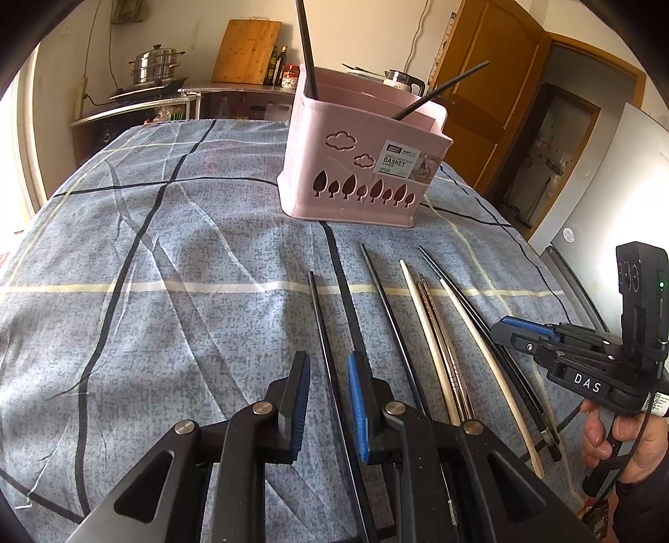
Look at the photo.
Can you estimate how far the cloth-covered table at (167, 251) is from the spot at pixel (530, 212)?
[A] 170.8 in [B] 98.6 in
A
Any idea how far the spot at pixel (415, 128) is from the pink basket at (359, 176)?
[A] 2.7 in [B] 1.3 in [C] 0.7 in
A
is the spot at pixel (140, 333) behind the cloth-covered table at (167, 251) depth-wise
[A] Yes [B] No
B
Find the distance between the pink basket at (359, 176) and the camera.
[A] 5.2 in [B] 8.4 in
B
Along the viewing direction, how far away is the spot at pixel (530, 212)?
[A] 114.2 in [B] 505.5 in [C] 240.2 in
A
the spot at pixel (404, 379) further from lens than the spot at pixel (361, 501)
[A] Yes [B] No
A
